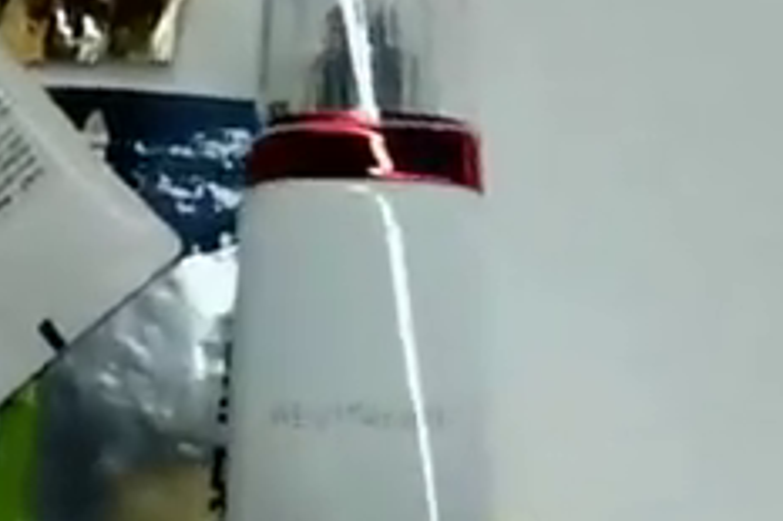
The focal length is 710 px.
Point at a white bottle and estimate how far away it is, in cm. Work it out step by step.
Pixel: (354, 448)
Edges: (230, 423), (485, 423)
Size in pixels = 485 - 230 = 255 px
Actual size ≈ 3.6 cm
Depth = focal length × actual size / size in pixels = 710 × 3.6 / 255 = 10.0 cm
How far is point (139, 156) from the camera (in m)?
0.14
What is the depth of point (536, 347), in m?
0.14
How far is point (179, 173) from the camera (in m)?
0.14
